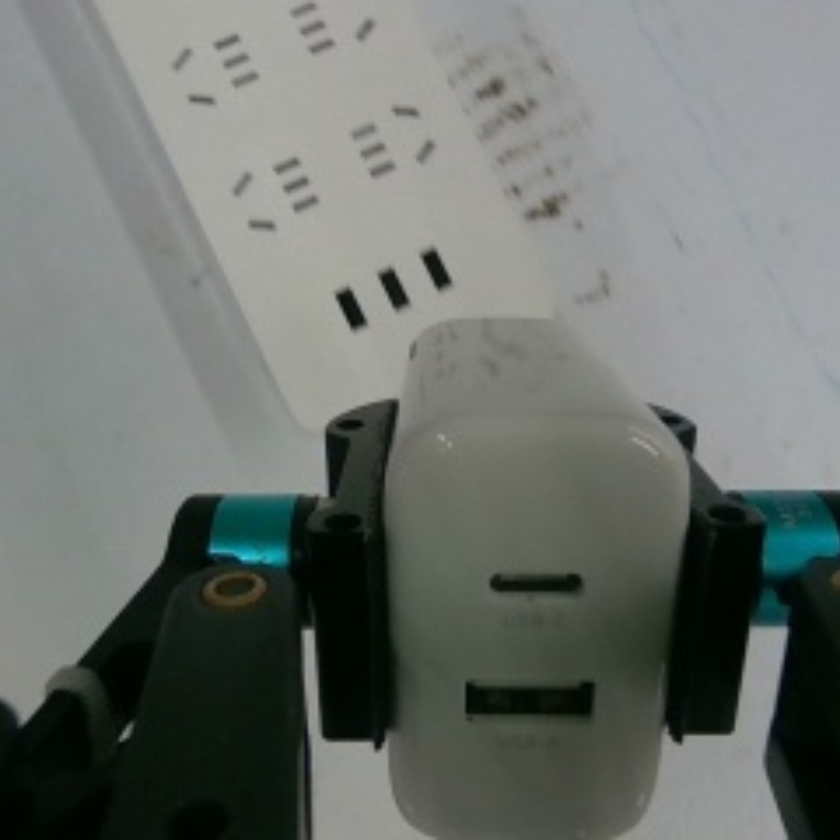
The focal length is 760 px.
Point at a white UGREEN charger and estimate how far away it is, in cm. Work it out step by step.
Pixel: (540, 481)
Opposite edges: (390, 579), (677, 579)
Size in pixels = 677 - 390 = 287 px
True size ≈ 2.9 cm
Depth = focal length × true size / size in pixels = 760 × 2.9 / 287 = 7.7 cm
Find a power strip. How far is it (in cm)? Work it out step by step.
Pixel: (369, 239)
Opposite edges: (200, 218), (452, 96)
Size in pixels = √((452 - 200)² + (218 - 96)²) = 280 px
True size ≈ 8.4 cm
Depth = focal length × true size / size in pixels = 760 × 8.4 / 280 = 22.8 cm
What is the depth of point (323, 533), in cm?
7.6
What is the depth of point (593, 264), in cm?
26.0
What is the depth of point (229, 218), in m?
0.22
